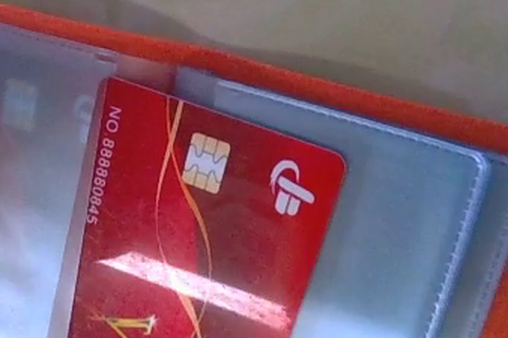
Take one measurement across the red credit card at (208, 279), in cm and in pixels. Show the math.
True span ≈ 5.2 cm
Edge pixels: (83, 243), (298, 306)
Span in the image = √((298 - 83)² + (306 - 243)²) = 224 px
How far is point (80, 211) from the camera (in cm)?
13.6
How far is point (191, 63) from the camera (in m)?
0.125
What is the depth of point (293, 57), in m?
0.121
